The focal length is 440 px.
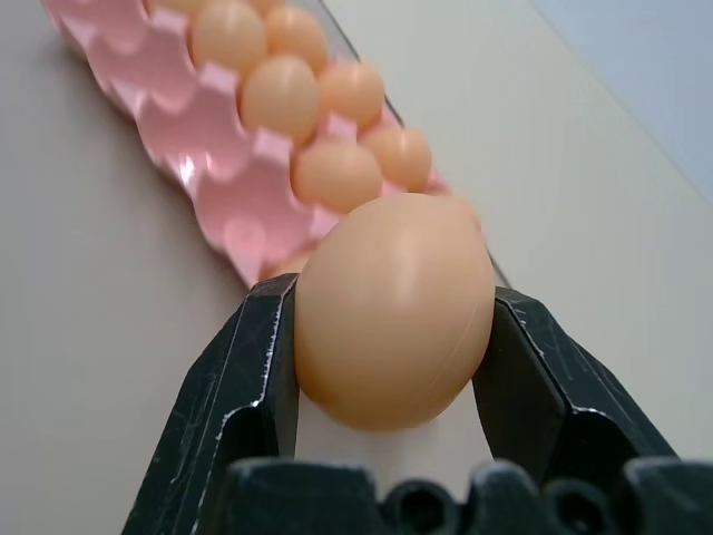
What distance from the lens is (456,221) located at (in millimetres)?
86

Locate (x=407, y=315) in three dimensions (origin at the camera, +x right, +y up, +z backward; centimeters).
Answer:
(0.9, -0.8, -7.4)

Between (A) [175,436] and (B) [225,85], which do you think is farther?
(B) [225,85]

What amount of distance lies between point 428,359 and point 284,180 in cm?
13.5

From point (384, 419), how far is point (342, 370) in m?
0.012

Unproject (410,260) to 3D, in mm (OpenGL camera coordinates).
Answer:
(10, 1, -77)

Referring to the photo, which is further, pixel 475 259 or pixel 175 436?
pixel 475 259

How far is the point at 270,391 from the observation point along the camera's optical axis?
0.061 meters

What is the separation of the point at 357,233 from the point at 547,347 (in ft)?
0.125

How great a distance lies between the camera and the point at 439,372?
0.075m

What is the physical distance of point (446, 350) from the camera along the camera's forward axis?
7.5 centimetres

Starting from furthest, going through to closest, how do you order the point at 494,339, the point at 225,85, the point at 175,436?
1. the point at 225,85
2. the point at 494,339
3. the point at 175,436

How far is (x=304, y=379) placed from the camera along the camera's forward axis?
81 mm

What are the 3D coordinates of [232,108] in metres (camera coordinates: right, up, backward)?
(-0.053, 0.071, -0.197)

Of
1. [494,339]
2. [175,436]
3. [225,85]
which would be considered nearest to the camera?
[175,436]

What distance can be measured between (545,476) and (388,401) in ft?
0.086

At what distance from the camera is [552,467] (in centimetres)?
6.4

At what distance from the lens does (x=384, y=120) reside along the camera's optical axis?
0.806 ft

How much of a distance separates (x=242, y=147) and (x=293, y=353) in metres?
0.141

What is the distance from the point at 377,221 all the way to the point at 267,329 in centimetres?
2.9

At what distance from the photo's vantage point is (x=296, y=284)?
8.8cm

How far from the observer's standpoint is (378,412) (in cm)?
7.8
